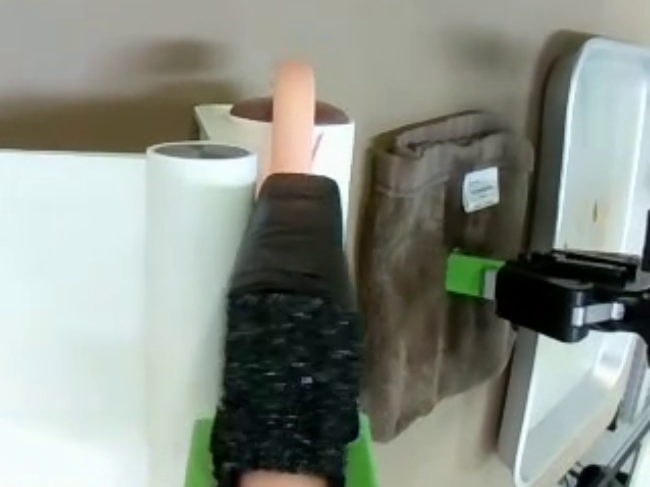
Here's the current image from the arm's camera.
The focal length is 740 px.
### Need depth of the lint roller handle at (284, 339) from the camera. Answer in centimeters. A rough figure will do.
11 cm.

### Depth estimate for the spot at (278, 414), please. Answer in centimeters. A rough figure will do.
It's roughly 11 cm from the lens.

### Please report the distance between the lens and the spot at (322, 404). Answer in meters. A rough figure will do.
Maybe 0.11 m.

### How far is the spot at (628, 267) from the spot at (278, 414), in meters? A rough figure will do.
Just about 0.31 m.

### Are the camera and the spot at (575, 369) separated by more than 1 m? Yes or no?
No.

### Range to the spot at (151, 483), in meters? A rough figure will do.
The spot at (151, 483) sits about 0.19 m away.

